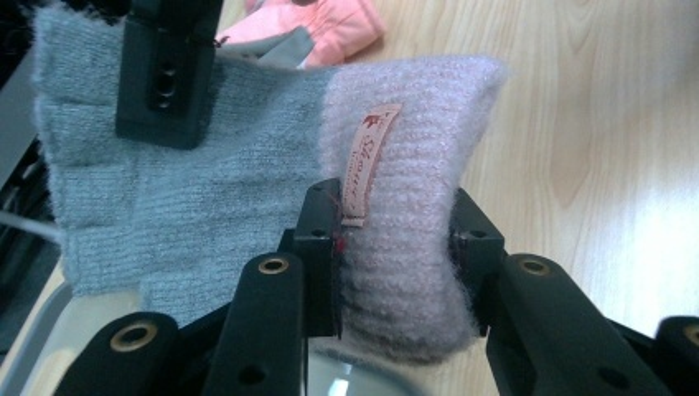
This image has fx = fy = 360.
depth of the grey-and-pink knitted glove near x=246, y=174
(Unit: cm)
Answer:
Maybe 11.5 cm.
Roughly how far is point x=332, y=121 from the grey-and-pink knitted glove near x=246, y=174 in the actual scene? (Unit: cm)
Answer:
I get 3.2 cm.
Ranking point x=665, y=56 and point x=332, y=121 by distance from the camera, which comes out farther?
Answer:
Point x=665, y=56 is farther.
Point x=63, y=174 or point x=595, y=33: which one is nearer the camera?
Answer:
Point x=63, y=174 is nearer.
